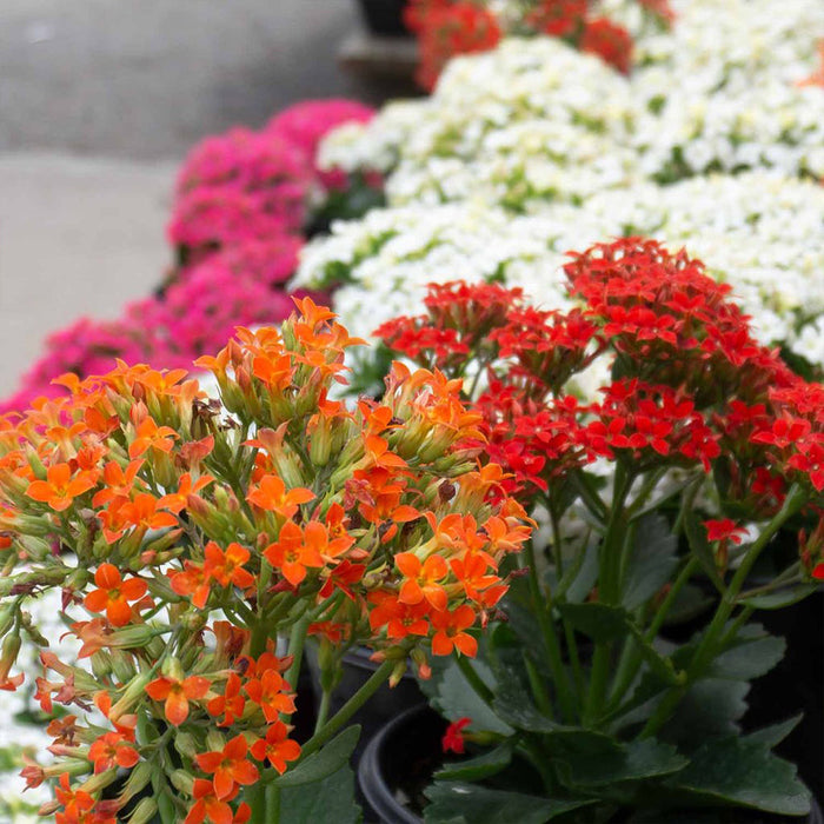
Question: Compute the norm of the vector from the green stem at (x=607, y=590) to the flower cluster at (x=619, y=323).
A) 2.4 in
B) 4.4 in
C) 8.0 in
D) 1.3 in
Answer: B

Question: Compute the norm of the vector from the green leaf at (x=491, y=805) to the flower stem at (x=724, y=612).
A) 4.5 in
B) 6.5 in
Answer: A

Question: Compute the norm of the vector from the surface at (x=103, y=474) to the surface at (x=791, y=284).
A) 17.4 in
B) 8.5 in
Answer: A

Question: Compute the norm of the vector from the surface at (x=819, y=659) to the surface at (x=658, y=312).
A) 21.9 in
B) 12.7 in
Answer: B

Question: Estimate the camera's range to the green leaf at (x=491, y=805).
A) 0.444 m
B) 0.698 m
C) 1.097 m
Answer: B

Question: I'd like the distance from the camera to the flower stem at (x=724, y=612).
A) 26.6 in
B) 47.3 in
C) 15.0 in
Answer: A

